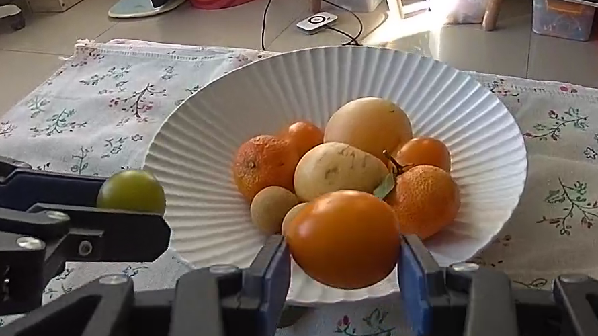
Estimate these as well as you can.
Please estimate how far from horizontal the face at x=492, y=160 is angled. 28 degrees
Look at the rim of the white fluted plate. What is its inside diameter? 0.20 m
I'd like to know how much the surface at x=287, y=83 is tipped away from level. 29 degrees
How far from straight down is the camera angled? 50 degrees
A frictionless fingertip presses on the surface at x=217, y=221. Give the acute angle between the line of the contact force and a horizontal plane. 62 degrees
